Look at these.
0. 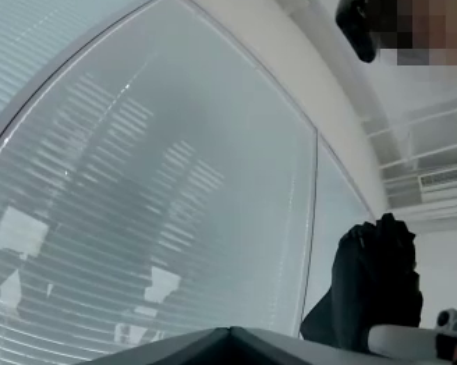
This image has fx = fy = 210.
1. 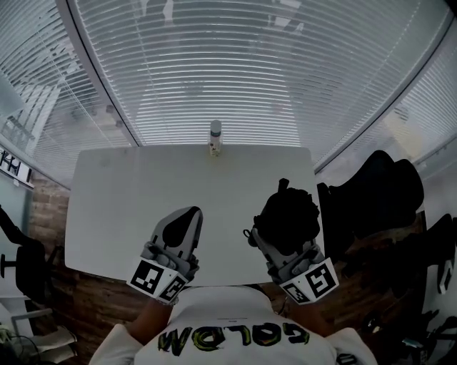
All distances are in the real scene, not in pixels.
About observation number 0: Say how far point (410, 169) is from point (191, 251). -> 322.7 cm.
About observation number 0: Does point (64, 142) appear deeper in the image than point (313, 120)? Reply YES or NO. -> NO.
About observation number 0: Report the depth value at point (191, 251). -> 50.7 cm.
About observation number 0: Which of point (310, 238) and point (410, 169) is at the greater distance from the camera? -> Point (410, 169).
